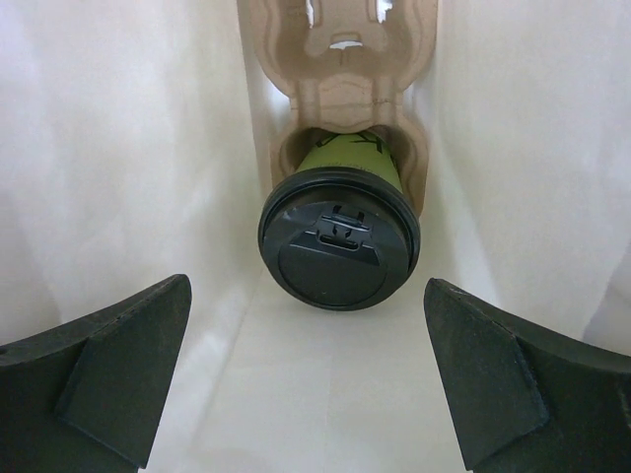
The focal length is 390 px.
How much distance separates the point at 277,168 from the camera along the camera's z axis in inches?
12.42

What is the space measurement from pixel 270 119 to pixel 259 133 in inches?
0.55

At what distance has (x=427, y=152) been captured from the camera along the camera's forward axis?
29.8cm

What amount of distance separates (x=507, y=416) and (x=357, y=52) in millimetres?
249

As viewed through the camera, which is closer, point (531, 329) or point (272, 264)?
point (531, 329)

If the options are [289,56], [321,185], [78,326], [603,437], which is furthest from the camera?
[289,56]

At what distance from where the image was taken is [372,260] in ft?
0.720

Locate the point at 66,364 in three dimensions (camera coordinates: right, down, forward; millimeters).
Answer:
(-47, 25, 74)

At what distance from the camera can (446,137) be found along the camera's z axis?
289 millimetres

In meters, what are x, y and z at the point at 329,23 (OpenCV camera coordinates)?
(0.011, -0.144, 0.262)

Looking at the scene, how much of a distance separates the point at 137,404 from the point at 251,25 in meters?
0.250

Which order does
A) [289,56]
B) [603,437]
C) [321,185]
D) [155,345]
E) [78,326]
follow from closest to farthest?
[603,437]
[78,326]
[155,345]
[321,185]
[289,56]

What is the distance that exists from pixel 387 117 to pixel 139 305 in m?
0.236

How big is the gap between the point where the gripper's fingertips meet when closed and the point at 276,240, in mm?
75

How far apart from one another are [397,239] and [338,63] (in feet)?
0.467

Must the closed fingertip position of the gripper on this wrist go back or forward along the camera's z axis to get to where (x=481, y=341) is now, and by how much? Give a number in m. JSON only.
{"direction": "back", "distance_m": 0.050}

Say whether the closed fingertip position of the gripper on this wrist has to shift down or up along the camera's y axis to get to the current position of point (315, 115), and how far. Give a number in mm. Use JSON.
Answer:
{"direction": "up", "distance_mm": 109}

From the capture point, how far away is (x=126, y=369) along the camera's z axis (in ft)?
0.319

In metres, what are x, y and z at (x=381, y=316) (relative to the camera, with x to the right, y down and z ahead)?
(0.041, 0.049, 0.235)

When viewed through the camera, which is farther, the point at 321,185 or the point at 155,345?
the point at 321,185

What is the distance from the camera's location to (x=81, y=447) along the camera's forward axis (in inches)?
3.12

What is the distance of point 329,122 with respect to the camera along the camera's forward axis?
29.4 centimetres

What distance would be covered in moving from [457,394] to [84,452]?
0.097 m

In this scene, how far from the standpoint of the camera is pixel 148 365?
0.361ft

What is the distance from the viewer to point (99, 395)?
85 millimetres

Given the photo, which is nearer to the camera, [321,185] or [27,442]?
[27,442]

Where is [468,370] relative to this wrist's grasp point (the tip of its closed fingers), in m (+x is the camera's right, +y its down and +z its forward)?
(0.046, 0.019, -0.043)
